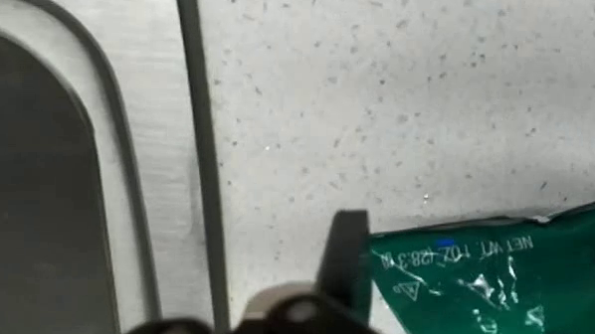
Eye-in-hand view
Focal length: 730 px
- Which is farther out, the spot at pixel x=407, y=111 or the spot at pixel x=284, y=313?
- the spot at pixel x=407, y=111
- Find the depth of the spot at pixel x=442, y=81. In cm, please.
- 27 cm
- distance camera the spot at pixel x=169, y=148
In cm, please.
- 30 cm
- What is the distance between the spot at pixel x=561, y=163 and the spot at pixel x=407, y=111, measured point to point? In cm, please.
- 6 cm
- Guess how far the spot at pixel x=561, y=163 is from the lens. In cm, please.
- 27 cm
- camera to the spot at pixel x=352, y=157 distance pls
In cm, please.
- 29 cm
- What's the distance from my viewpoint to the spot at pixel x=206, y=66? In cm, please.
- 29 cm
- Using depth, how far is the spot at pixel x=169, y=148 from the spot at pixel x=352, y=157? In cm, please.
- 7 cm
